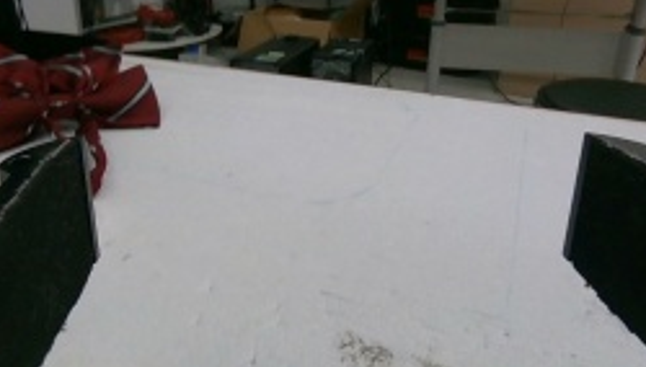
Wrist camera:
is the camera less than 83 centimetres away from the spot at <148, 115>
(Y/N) Y
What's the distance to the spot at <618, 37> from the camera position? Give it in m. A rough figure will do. 1.80
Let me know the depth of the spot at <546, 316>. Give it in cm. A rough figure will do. 21
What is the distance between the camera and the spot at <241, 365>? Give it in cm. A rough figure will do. 18
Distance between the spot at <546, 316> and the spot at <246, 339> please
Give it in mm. 108
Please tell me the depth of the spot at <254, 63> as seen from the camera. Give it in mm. 1696
